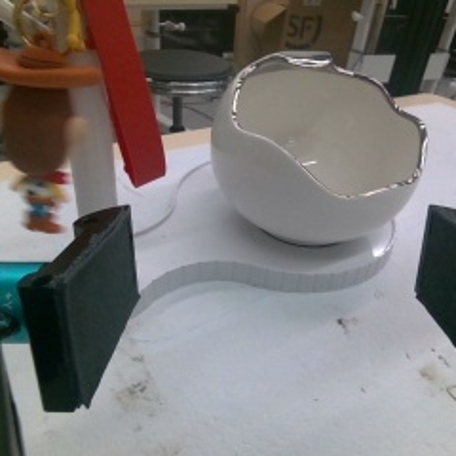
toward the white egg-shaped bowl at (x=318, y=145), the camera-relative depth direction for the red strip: farther
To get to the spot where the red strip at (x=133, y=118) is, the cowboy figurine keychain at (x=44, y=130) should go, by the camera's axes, 1.0in to the right, 0.4in up and 0.8in forward.
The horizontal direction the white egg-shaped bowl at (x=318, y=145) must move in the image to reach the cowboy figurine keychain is left.
